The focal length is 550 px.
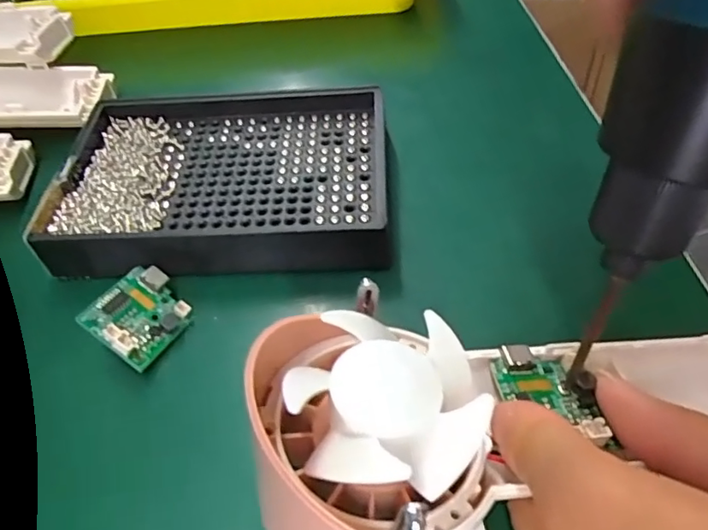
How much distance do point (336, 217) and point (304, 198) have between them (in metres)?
0.017

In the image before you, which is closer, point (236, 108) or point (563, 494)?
point (563, 494)

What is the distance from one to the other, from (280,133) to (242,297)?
0.264ft

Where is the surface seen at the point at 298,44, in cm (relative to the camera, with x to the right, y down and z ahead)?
(-3.4, -13.7, 34.2)

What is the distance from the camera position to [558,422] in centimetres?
12.1

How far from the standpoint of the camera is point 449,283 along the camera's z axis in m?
0.215

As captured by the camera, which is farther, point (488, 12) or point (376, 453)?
point (488, 12)

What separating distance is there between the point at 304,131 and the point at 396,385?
0.155 meters

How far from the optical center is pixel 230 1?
31.3 cm

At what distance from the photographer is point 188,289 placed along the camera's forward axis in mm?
219

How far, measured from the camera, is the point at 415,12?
34.6 cm

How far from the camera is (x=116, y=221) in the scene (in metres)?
0.220

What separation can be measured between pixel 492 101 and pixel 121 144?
0.594ft

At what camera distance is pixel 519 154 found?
0.254 metres

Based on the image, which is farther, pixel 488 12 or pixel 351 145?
pixel 488 12

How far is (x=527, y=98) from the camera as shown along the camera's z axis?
27.6 cm

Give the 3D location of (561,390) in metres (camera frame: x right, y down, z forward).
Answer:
(0.058, 0.035, 0.155)

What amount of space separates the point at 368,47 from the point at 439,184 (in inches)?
5.04

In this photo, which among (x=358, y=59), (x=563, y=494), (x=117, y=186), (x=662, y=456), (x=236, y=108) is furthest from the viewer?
(x=358, y=59)

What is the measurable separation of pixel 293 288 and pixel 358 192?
0.154ft

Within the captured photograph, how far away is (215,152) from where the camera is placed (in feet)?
0.811

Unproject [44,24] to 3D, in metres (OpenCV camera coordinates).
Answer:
(-0.156, -0.121, 0.278)

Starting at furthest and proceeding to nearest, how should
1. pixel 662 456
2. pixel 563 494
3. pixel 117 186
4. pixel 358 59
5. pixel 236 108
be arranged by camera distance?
pixel 358 59
pixel 236 108
pixel 117 186
pixel 662 456
pixel 563 494
